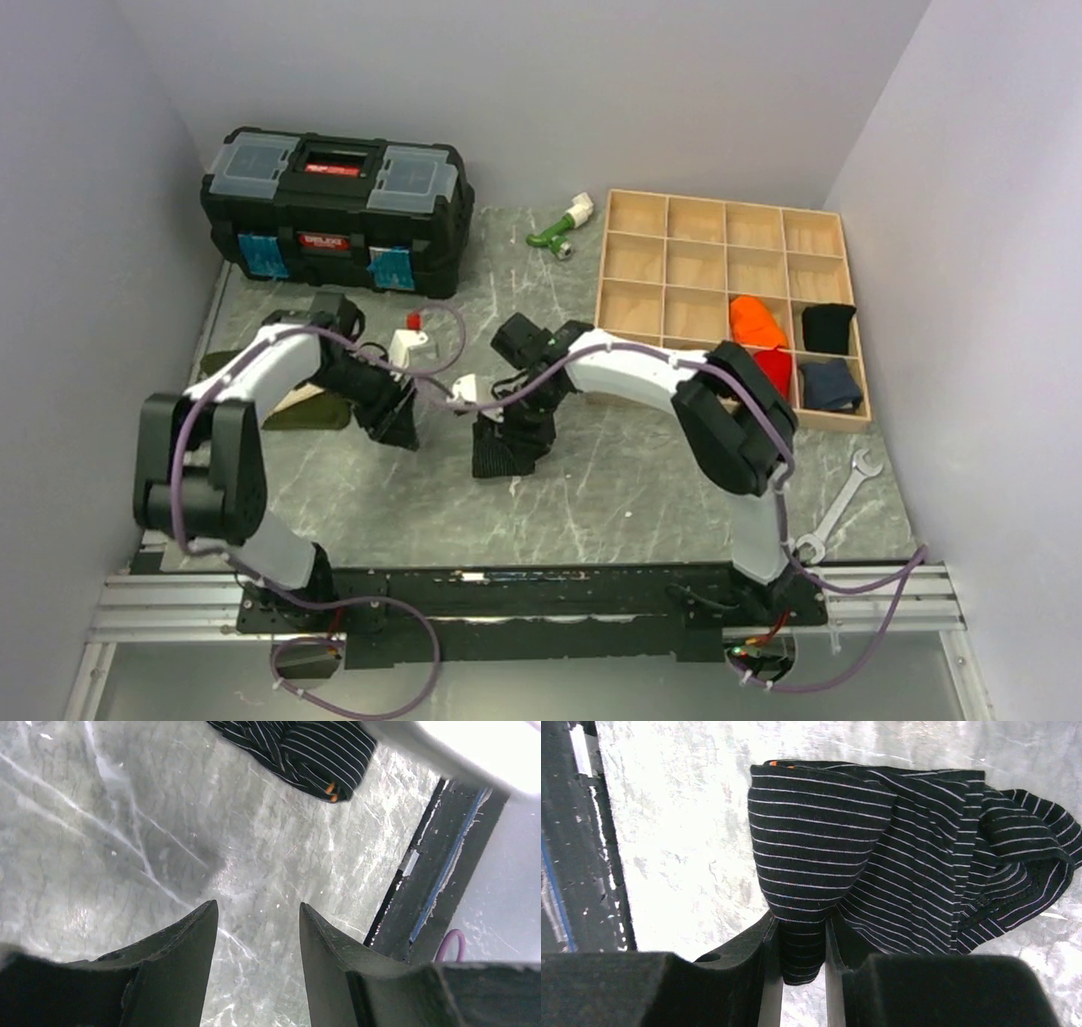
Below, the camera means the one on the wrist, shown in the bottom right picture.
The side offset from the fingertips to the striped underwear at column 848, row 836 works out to 1.8cm right.
